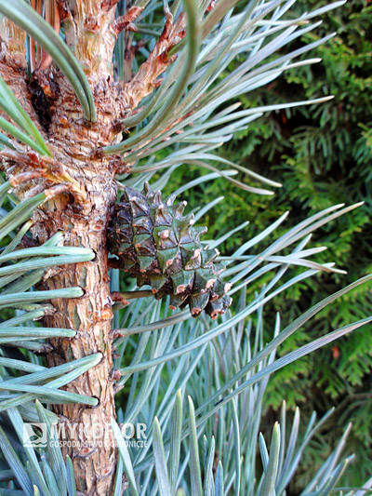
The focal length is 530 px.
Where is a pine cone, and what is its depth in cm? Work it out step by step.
Location: (167, 252)
Edge pixels: (120, 199), (222, 313)
Span in the image = sqrt((222 - 120)**2 + (313 - 199)**2) = 153 px
Actual span ~ 4.3 cm
Depth = focal length * actual span / span in the image = 530 * 4.3 / 153 = 14.9 cm
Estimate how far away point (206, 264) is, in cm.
15.0
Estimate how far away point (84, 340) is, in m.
0.153
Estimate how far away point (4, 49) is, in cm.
14.1
